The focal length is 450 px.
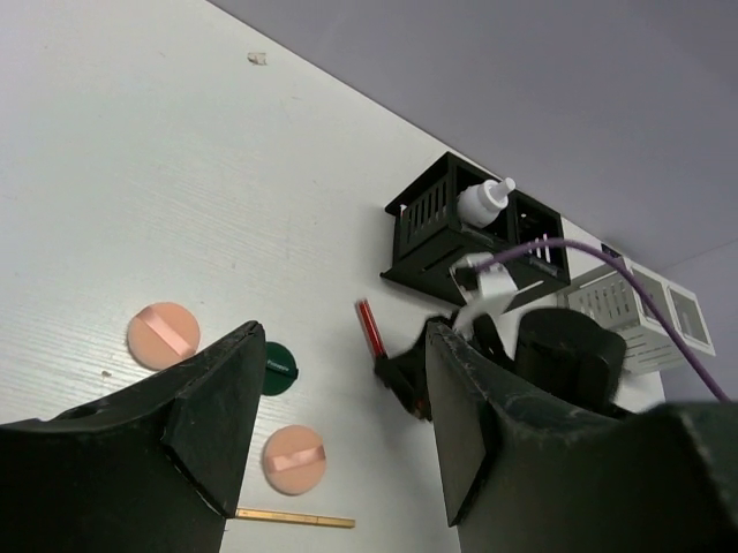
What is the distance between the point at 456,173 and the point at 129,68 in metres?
0.374

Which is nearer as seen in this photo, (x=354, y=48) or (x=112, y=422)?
(x=112, y=422)

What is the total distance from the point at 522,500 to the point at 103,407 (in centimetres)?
6.9

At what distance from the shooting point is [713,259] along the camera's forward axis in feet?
2.851

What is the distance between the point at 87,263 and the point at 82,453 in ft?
1.306

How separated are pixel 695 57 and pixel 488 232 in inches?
14.28

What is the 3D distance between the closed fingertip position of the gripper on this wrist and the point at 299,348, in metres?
0.325

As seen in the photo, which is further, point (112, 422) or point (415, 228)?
point (415, 228)

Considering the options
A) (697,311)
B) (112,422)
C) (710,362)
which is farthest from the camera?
(710,362)

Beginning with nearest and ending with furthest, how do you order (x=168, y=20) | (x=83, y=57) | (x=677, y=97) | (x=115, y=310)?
(x=115, y=310)
(x=83, y=57)
(x=168, y=20)
(x=677, y=97)

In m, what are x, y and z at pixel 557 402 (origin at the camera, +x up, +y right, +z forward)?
(-0.022, 0.036, 0.082)

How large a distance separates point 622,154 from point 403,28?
1.327 ft

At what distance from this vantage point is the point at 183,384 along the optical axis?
0.295 feet

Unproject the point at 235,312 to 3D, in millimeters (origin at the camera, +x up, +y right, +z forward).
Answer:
(-31, -122, 444)

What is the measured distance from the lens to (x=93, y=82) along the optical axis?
46.0 centimetres

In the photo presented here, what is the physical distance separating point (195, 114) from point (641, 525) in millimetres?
556

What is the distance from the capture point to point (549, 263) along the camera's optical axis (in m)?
0.523

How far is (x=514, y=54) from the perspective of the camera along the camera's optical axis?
0.601 m

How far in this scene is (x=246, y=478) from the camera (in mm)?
390

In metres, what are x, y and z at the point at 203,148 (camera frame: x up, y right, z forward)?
(0.147, -0.173, 0.499)

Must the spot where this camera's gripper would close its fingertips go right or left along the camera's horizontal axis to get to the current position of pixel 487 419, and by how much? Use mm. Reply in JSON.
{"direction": "right", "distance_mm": 27}

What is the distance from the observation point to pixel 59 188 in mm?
403

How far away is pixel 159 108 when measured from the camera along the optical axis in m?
0.488

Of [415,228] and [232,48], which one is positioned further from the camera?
[232,48]

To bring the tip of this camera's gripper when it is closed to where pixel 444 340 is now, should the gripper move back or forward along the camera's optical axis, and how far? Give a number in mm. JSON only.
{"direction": "back", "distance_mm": 27}

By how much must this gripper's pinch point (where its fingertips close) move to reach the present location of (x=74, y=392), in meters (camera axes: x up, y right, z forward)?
(-0.070, -0.218, 0.201)

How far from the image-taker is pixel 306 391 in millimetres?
451
